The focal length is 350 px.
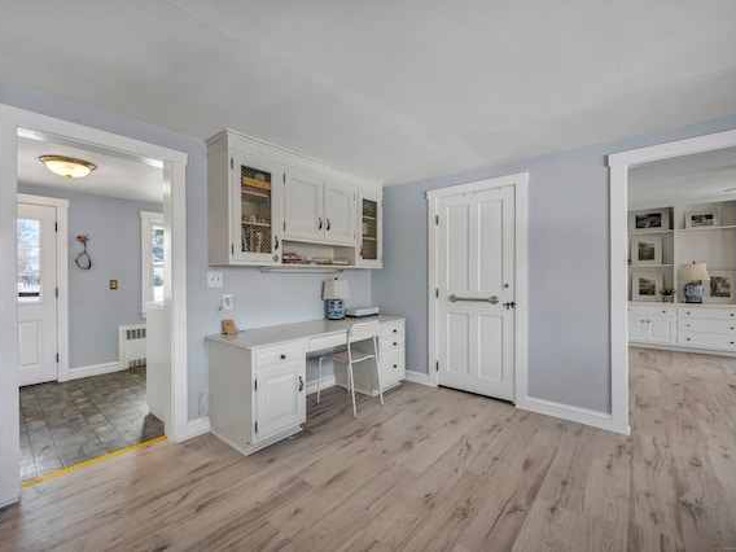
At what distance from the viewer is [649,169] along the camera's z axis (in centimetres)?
378

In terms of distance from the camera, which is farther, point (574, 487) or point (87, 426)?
point (87, 426)

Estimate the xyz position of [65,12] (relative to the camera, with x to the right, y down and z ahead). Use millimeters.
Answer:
(-1246, -1084, 1368)

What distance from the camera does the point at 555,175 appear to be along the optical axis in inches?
123

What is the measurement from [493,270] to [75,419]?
4.03 metres

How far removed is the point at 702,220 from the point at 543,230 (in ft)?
14.9

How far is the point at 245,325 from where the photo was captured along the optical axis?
303 cm

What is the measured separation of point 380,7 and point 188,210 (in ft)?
6.47

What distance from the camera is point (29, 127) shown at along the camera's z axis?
1.90m

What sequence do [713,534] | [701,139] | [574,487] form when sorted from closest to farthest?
[713,534] < [574,487] < [701,139]

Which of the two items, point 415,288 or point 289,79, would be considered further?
point 415,288

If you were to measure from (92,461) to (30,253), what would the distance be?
118 inches

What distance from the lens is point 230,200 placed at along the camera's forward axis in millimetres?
2551

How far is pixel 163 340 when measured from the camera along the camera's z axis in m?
2.67

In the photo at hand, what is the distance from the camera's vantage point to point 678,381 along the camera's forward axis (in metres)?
4.15

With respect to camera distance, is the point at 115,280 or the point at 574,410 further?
the point at 115,280

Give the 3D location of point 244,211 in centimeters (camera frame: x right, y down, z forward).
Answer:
(-99, -51, 272)

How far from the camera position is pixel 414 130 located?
2.61 m

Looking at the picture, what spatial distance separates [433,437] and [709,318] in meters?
5.34

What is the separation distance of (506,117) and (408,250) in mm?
1878

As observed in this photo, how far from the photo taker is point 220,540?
1.63 m

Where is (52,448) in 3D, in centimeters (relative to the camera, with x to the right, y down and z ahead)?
(-229, 125, 240)

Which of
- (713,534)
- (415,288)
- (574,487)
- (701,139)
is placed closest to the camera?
(713,534)
